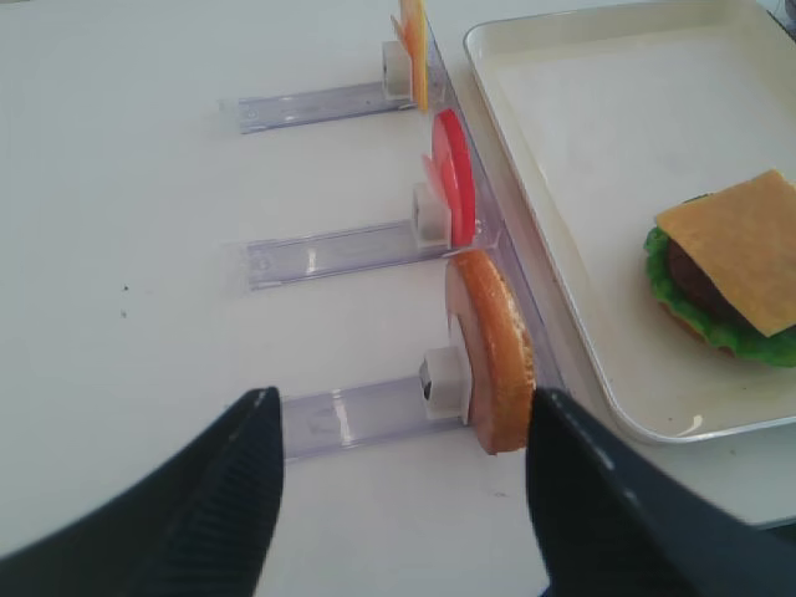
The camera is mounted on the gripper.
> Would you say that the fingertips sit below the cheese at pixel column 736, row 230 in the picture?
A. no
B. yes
B.
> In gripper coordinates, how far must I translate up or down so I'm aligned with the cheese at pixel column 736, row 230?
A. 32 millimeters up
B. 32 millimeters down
B.
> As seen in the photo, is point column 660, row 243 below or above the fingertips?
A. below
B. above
B.
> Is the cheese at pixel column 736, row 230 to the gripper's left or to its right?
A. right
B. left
A.
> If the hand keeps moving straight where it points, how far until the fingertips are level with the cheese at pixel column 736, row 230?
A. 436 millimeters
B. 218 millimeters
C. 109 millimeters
B.
